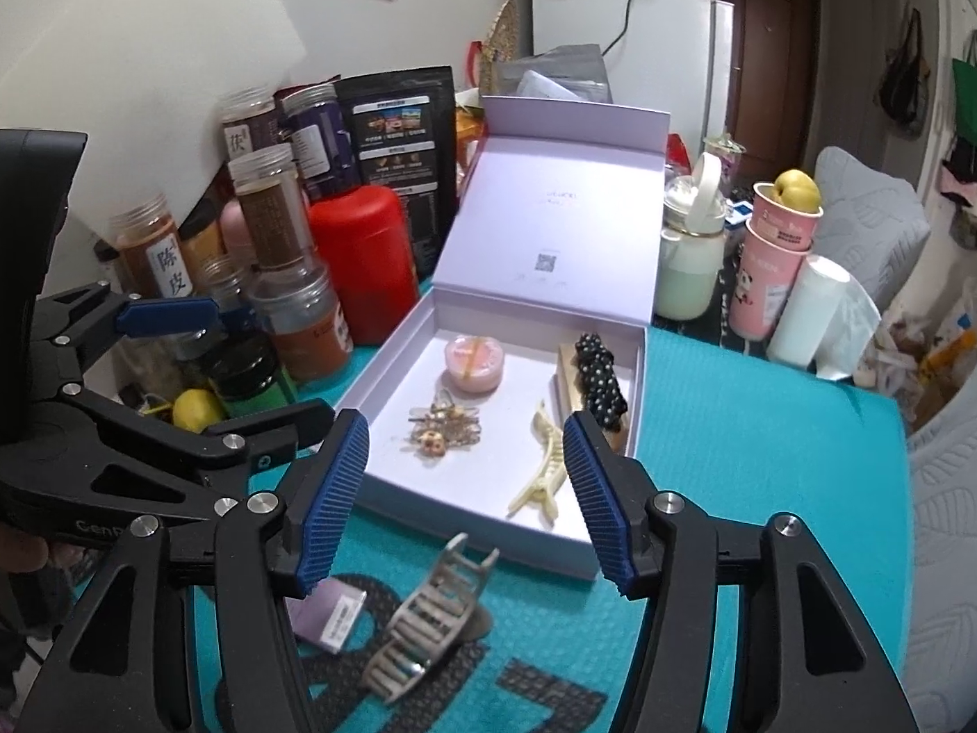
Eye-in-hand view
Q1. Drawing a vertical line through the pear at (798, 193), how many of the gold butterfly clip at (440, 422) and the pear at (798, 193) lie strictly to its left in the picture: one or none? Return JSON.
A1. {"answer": "one"}

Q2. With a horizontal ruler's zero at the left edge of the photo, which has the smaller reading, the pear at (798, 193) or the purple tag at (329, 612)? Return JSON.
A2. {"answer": "the purple tag"}

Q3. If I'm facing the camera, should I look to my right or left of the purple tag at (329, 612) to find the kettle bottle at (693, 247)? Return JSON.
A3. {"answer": "left"}

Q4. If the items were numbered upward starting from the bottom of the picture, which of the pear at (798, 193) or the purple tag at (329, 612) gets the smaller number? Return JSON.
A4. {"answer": "the purple tag"}

